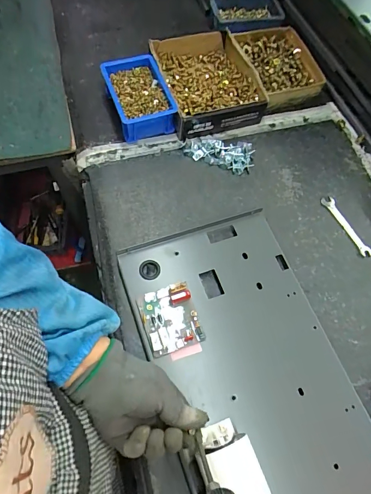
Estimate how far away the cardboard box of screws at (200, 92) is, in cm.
62.8
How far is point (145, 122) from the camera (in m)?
0.589
